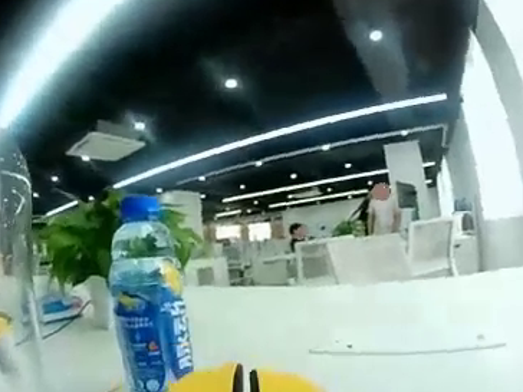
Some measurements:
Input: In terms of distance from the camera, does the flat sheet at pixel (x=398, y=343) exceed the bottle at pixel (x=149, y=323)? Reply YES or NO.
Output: YES.
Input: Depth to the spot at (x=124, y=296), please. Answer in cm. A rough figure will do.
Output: Maybe 23 cm.
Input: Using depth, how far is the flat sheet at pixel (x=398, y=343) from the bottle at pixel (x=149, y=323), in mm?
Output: The distance is about 356 mm.
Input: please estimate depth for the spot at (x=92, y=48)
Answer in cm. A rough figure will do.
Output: About 232 cm.
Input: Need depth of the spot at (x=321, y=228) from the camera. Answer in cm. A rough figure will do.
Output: That's 517 cm.
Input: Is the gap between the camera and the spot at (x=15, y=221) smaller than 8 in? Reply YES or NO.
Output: YES.
